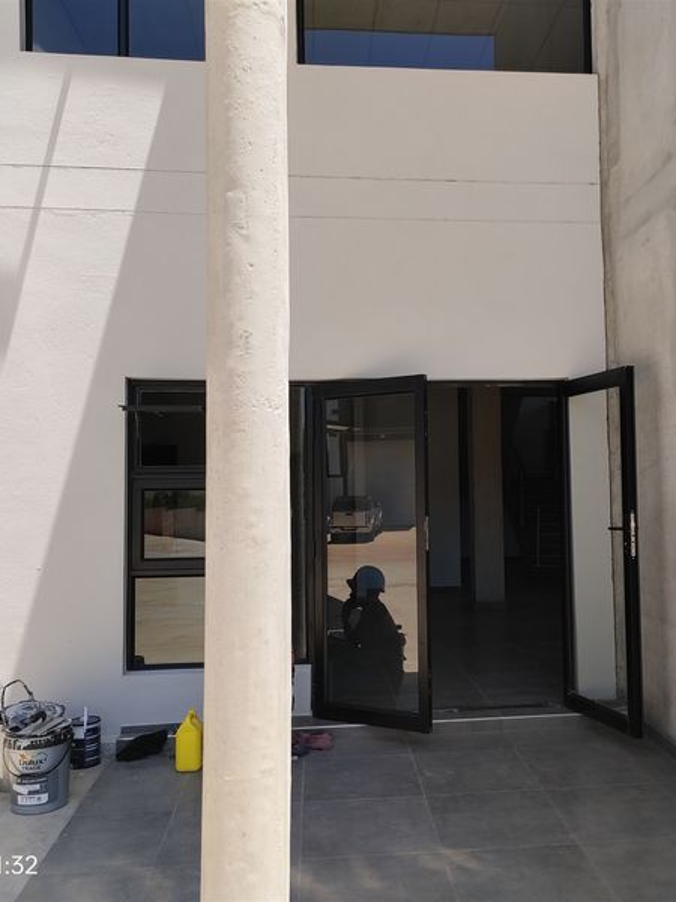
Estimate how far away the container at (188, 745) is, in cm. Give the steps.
Opposite edges: (189, 710), (189, 773)
Real span ~ 34.2 cm
Span in pixels = 773 - 710 = 63 px
Focal length ~ 870 px
Depth = focal length * real span / span in pixels = 870 * 34.2 / 63 = 472.3 cm
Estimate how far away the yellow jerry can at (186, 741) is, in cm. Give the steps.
Opposite edges: (189, 710), (189, 773)
Real span ~ 34.1 cm
Span in pixels = 773 - 710 = 63 px
Depth = focal length * real span / span in pixels = 870 * 34.1 / 63 = 470.9 cm
